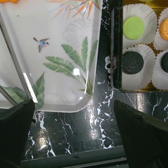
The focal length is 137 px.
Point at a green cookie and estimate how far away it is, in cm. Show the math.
Location: (133, 27)
Opposite edges: (134, 16), (134, 39)
Apparent size = 39 − 16 = 23 px
Real size ≈ 4.5 cm
Distance from the camera = focal length × real size ÷ apparent size = 137 × 4.5 ÷ 23 = 26.8 cm
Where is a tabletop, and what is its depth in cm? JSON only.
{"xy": [69, 136], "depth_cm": 29.4}
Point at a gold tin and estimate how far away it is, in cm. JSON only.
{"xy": [115, 70], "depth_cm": 26.0}
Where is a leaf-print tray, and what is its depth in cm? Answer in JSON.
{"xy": [58, 87], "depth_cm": 27.8}
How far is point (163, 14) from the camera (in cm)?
27.0
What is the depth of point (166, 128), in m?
0.07
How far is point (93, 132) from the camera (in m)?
0.30
